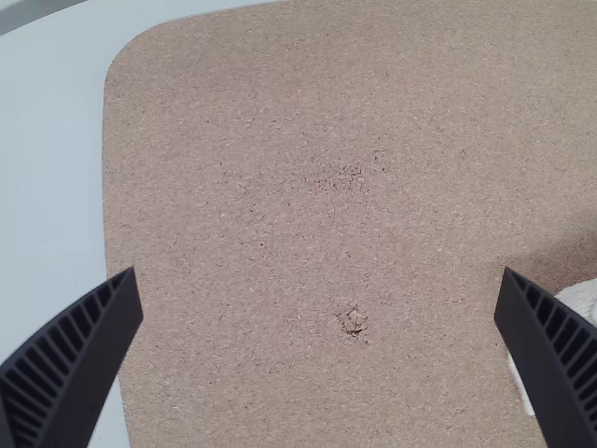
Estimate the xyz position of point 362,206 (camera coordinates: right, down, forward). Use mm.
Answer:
(20, -13, 249)

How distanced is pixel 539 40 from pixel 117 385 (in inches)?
12.39

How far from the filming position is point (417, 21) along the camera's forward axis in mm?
277

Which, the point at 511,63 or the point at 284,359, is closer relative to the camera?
the point at 284,359

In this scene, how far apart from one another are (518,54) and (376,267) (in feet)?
0.52

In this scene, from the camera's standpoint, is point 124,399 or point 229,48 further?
point 229,48

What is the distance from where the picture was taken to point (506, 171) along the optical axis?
0.26 metres

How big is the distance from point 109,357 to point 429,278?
0.550 ft

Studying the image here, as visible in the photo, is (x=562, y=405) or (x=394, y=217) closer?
(x=562, y=405)

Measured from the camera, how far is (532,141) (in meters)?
0.26

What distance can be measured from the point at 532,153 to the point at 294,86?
134 millimetres

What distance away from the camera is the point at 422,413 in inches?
8.94

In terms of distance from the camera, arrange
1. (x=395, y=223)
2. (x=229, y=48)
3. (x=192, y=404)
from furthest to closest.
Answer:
(x=229, y=48)
(x=395, y=223)
(x=192, y=404)

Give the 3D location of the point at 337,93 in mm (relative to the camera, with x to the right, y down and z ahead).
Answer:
(8, -73, 264)

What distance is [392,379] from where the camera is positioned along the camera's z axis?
0.23 m

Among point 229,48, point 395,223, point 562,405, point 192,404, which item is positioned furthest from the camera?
point 229,48

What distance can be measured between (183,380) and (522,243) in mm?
182

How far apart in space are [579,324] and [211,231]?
18.7 centimetres

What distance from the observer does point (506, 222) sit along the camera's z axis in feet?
0.82

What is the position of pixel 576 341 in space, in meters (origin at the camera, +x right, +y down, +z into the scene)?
(0.054, 0.023, 0.095)

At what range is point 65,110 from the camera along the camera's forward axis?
26.3 cm

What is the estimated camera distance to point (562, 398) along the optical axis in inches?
3.52

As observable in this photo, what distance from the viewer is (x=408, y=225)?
0.812 ft
